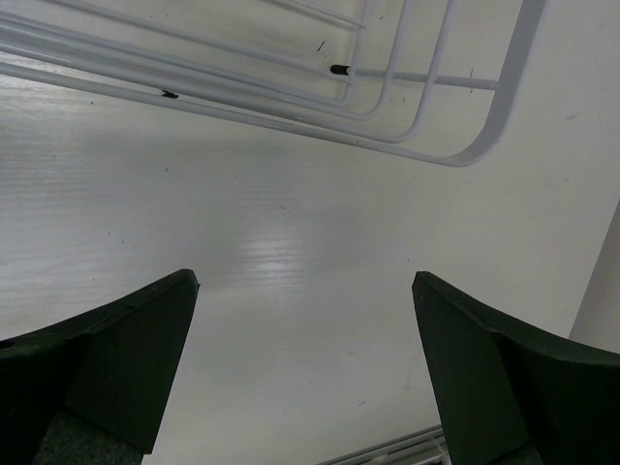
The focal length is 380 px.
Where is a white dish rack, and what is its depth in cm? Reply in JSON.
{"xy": [216, 89], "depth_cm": 20.1}
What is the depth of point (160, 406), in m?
0.12
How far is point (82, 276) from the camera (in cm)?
20.7
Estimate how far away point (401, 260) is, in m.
0.29
